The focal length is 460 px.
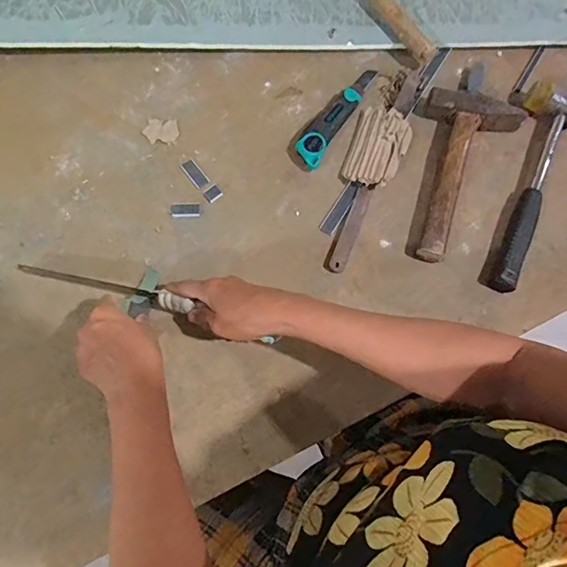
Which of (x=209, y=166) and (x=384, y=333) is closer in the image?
(x=384, y=333)

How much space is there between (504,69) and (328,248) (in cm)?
36.9

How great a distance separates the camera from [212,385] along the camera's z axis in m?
0.513

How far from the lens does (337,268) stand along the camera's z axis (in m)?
0.552

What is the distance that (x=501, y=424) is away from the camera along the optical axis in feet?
0.970

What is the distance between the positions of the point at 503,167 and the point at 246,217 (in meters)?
0.339

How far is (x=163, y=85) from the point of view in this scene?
63.3 centimetres

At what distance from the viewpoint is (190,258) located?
21.82 inches

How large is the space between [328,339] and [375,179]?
244 mm

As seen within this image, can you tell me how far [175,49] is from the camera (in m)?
0.641

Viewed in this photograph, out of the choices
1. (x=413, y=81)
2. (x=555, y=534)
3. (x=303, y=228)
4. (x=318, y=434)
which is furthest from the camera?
(x=413, y=81)

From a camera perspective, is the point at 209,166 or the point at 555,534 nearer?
the point at 555,534

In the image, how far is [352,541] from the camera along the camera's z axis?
0.293 m

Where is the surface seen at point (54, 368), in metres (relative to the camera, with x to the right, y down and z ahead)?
(-0.255, 0.095, 0.516)

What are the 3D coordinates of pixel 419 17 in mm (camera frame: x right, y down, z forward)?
(194, -378, 660)

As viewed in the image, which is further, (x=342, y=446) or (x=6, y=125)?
(x=6, y=125)

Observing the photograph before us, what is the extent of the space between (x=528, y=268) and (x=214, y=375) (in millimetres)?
392

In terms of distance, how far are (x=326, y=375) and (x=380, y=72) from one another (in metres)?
0.426

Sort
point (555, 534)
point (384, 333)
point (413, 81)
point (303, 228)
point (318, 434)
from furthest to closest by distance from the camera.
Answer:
point (413, 81), point (303, 228), point (318, 434), point (384, 333), point (555, 534)

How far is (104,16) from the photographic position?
2.094 ft

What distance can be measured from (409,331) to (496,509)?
0.188 metres

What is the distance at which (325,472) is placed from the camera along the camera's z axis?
1.450 feet

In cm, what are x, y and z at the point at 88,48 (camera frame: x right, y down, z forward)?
(-26.7, -32.1, 63.6)
